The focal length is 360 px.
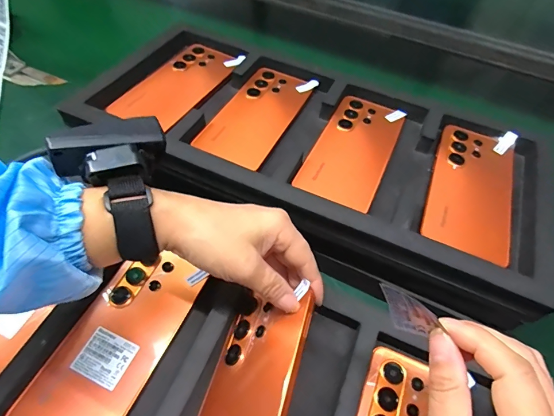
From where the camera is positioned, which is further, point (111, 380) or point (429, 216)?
point (429, 216)

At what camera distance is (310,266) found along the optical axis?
0.888ft

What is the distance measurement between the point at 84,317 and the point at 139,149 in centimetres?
16.0

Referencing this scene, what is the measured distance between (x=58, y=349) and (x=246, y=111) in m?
0.292

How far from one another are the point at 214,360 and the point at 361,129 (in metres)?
0.281

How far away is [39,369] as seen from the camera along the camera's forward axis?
0.274 metres

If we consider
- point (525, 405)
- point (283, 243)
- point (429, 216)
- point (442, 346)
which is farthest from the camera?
point (429, 216)

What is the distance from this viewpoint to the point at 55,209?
20.6 centimetres

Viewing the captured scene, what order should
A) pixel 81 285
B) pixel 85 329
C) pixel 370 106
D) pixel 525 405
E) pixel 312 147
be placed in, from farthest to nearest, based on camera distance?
pixel 370 106 → pixel 312 147 → pixel 85 329 → pixel 81 285 → pixel 525 405

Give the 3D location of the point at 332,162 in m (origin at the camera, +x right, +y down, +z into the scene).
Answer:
(0.057, -0.048, 0.373)

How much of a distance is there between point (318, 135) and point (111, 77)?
242 millimetres

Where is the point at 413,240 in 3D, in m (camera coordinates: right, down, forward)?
(0.114, 0.027, 0.302)

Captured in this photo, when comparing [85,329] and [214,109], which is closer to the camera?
[85,329]

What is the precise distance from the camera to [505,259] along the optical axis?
0.312m

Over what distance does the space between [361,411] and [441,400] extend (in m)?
0.112

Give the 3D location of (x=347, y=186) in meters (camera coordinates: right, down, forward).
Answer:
(0.069, -0.021, 0.354)

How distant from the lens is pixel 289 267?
28.9cm

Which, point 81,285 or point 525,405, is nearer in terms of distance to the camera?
point 525,405

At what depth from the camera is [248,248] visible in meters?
0.237

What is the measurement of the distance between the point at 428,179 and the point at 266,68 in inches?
9.44

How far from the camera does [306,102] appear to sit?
0.437 metres

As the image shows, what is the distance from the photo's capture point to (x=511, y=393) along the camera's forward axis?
0.519 feet

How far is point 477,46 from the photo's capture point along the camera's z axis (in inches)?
27.45
